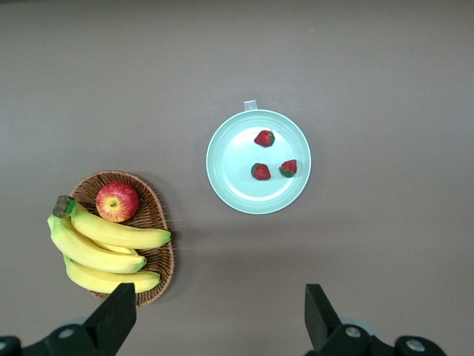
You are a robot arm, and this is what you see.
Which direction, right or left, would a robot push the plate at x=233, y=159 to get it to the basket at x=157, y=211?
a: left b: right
a
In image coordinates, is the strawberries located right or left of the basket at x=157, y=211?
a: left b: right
b
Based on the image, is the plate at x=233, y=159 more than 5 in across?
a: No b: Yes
b
